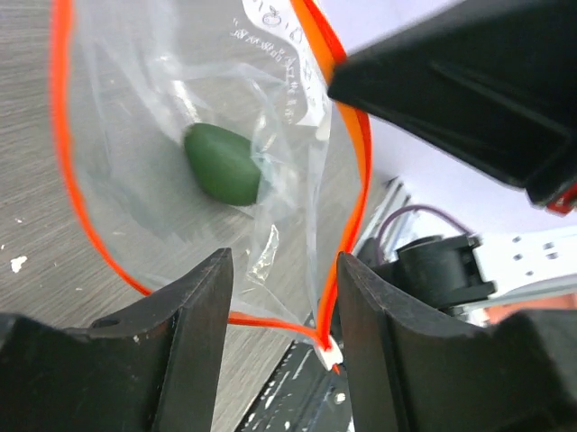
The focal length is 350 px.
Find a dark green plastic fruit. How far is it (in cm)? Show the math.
Position in the image: (227, 175)
Endpoints: (210, 124), (238, 205)
Size in pixels = sqrt((238 - 210)**2 + (205 - 124)**2) = 86 px
Physical size ~ 7.9 cm
Distance from the camera = focal length * physical size / size in pixels = 350 * 7.9 / 86 = 32.2 cm
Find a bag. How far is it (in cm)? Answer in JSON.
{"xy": [175, 92], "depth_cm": 35.2}
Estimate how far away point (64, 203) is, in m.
0.243
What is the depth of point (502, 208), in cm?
62.0
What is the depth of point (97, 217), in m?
0.256
